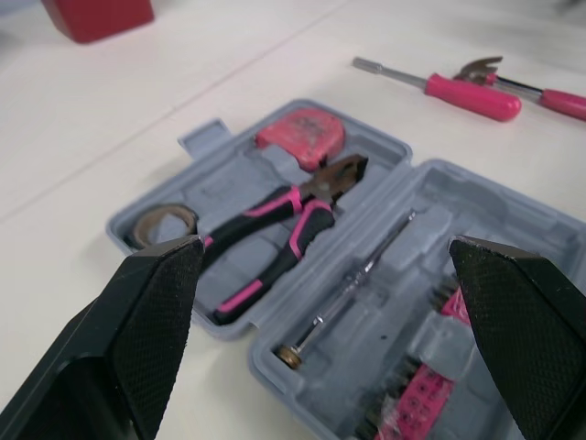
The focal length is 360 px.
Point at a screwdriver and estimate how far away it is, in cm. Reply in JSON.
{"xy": [495, 104], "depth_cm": 32.1}
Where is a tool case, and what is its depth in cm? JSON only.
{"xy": [389, 324], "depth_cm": 19.3}
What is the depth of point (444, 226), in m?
0.226
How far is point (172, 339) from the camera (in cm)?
7.7
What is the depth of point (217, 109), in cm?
34.4
